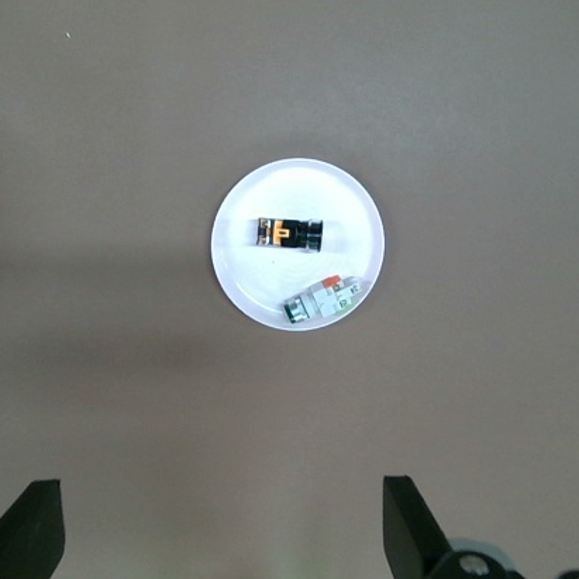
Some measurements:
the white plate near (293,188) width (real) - 185 millimeters
